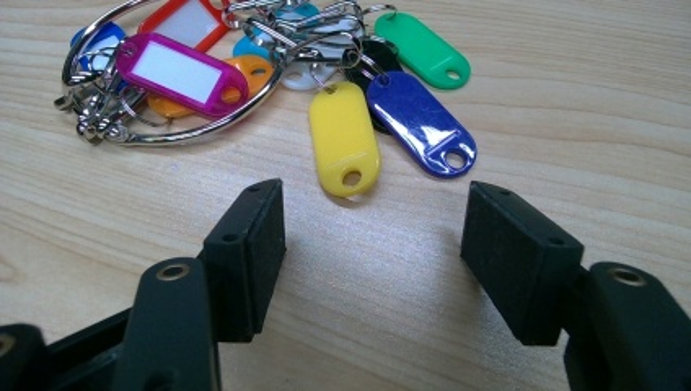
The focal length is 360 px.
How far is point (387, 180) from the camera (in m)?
0.122
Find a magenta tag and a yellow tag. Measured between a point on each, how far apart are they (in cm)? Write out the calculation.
Magenta tag: pixel (180, 72), depth ≈ 12.8 cm
Yellow tag: pixel (344, 139), depth ≈ 12.0 cm
Offset in the image plane ≈ 6.5 cm
Depth offset = 12.8 - 12.0 = 0.8 cm
Straight-line distance = sqrt(offset in the image plane^2 + depth offset^2) = sqrt(6.5^2 + 0.8^2) = 6.5 cm
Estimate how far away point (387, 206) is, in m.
0.117
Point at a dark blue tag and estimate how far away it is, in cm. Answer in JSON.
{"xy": [419, 123], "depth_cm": 12.5}
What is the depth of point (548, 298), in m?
0.068
